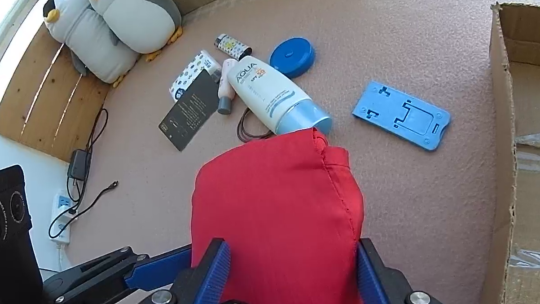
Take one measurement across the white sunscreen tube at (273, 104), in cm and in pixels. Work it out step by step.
True size ≈ 4.6 cm
Endpoints: (259, 119), (294, 83)
Size in pixels = √((294 − 259)² + (119 − 83)²) = 50 px
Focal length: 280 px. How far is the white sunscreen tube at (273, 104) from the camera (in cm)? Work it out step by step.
Distance from the camera = focal length × true size / size in pixels = 280 × 4.6 / 50 = 25.8 cm
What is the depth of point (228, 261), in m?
0.12
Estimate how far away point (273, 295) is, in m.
0.11
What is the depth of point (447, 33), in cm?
20.6
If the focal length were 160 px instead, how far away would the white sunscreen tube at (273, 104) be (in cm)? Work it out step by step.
Distance from the camera = focal length × true size / size in pixels = 160 × 4.6 / 50 = 14.7 cm
